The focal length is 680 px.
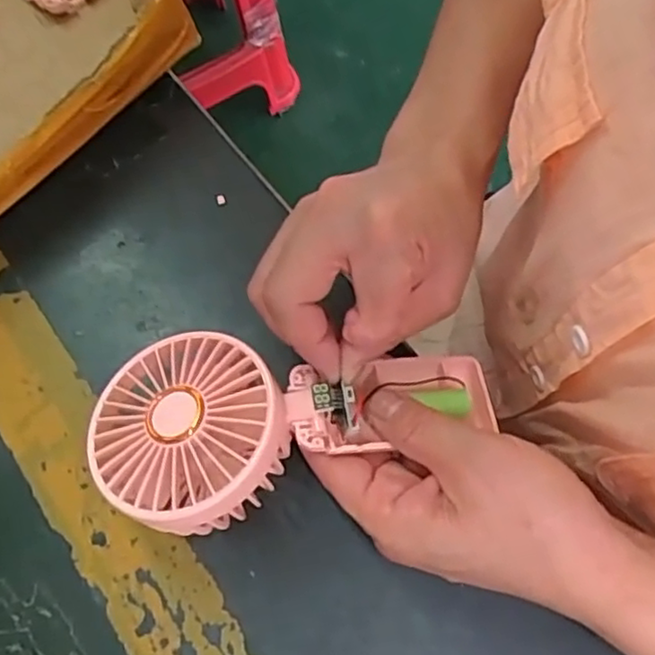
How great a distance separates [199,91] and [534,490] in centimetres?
99.6

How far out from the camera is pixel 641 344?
0.769 ft

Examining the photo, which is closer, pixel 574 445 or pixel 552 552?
pixel 552 552

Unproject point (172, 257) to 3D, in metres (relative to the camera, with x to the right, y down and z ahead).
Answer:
(-0.089, -0.040, 0.387)

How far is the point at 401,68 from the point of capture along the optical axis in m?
1.415

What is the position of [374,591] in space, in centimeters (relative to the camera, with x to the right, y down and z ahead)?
(2.1, 12.1, 31.5)

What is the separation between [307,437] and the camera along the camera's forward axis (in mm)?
299

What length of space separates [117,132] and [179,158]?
0.137 feet

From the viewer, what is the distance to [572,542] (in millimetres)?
251

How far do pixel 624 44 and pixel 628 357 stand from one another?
0.105 meters

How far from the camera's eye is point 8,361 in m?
0.359

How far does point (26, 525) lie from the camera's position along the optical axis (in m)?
0.327

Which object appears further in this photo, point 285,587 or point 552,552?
point 285,587

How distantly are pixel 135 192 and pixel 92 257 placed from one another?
0.048m

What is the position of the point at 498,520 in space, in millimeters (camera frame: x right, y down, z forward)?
(63, 71, 253)

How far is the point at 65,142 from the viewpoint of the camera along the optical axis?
370 millimetres

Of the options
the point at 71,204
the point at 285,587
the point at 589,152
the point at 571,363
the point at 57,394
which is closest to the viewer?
the point at 589,152

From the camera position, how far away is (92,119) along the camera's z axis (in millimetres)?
374

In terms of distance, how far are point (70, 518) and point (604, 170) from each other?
0.279 meters

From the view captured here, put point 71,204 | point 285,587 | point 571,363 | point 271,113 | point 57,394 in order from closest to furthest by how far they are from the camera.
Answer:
point 571,363
point 285,587
point 57,394
point 71,204
point 271,113

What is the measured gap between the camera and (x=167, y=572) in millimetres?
319

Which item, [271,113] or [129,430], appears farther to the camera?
[271,113]

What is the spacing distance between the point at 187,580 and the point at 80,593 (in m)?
0.050
